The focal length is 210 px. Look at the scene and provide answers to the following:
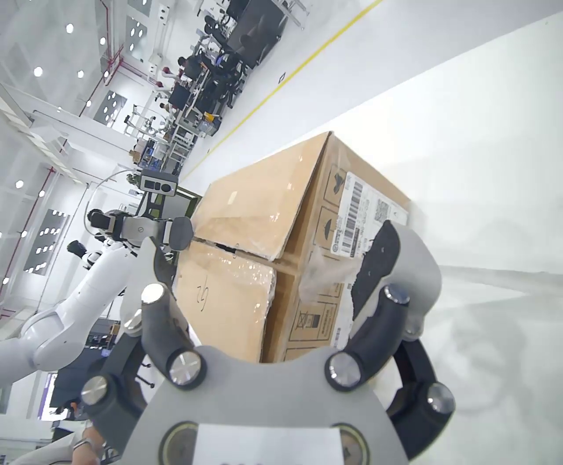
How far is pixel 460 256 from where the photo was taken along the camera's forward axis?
0.658ft

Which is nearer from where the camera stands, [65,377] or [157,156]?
[65,377]

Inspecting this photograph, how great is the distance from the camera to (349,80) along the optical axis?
1469 mm

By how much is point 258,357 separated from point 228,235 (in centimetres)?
13.2

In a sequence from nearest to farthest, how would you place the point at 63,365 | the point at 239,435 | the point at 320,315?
the point at 239,435
the point at 320,315
the point at 63,365

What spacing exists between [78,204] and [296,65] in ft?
20.651

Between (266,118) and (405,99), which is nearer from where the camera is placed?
(405,99)

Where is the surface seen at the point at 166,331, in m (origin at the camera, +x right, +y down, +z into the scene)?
(-0.035, 0.035, 0.068)

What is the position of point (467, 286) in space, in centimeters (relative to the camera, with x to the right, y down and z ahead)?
(18.9, 5.9, 18.9)

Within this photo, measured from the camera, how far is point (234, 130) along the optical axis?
3.567m

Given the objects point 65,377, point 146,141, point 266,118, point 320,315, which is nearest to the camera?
point 320,315

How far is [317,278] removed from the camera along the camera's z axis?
0.570 ft

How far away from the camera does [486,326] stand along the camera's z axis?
16.9 centimetres

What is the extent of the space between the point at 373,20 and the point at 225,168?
95.78 inches

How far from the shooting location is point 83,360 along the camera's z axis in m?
3.537

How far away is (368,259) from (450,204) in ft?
0.656

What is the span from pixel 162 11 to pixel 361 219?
21.295 ft

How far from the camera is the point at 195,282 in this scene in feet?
1.017

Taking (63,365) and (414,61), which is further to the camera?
(414,61)

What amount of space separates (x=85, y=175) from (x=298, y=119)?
6.277m

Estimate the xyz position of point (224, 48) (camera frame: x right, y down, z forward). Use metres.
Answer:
(-0.832, -3.082, 3.541)

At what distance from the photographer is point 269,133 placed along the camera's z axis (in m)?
2.342

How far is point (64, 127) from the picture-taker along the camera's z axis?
14.876 feet
